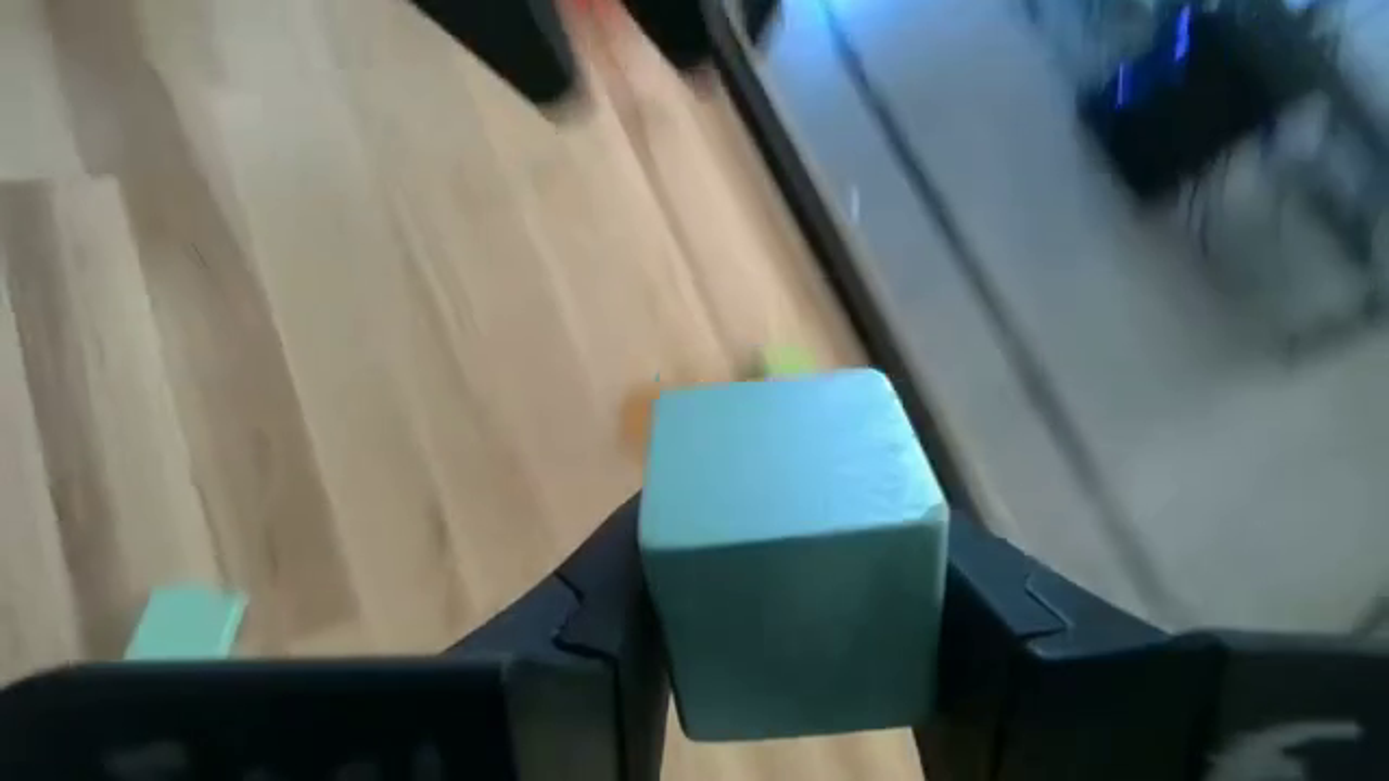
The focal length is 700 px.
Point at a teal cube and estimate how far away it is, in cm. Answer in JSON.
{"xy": [793, 502], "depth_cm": 7.5}
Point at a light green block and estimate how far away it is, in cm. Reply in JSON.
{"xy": [189, 621], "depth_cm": 25.8}
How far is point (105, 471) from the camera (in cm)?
27.7
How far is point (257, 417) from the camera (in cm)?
30.7
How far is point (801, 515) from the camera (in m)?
0.073
